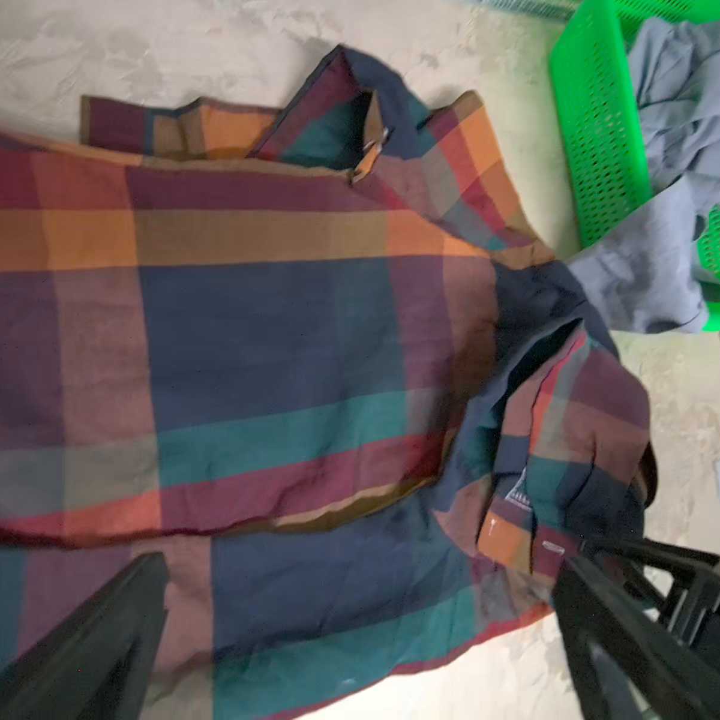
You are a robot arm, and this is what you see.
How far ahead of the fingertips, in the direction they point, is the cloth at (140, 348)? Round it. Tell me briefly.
18 centimeters forward.
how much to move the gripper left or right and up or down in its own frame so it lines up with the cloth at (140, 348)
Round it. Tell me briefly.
Shift 14 centimeters to the left and 3 centimeters down.
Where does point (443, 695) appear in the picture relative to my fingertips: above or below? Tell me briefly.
Point (443, 695) appears below the fingertips in the picture.
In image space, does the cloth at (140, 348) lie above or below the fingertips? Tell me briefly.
The cloth at (140, 348) appears above the fingertips in the image.
